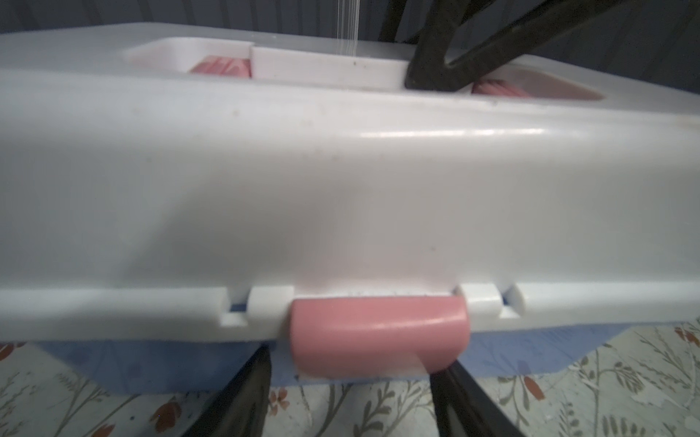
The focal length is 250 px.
[request] depth from camera for the pink latch at <378, 337>
Answer in centimetres. Round it. Leave out the unit.
[reply] 6
[request] From the hand camera, give the pink latch at <378, 337>'s vertical offset from the gripper centerline. Answer in centimetres. Round it.
[reply] 3 up
